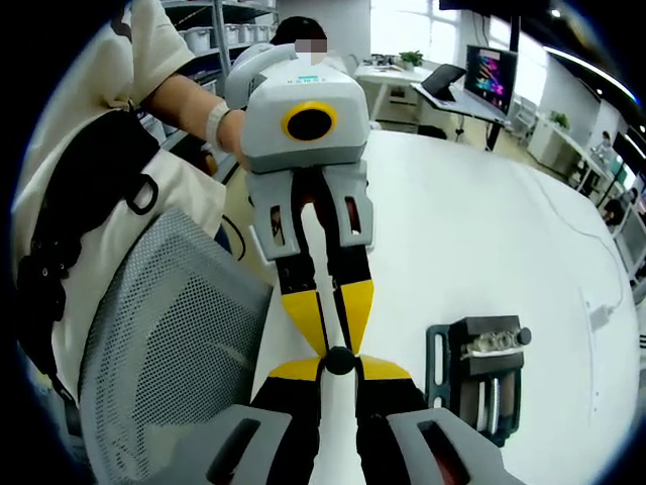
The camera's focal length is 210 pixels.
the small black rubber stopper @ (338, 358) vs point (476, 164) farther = point (476, 164)
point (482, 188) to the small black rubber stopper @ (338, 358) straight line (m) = 0.451
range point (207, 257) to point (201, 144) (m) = 1.709
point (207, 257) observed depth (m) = 0.192
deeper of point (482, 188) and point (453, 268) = point (482, 188)
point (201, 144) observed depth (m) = 1.306
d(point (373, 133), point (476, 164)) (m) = 0.282
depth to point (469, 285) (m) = 0.246
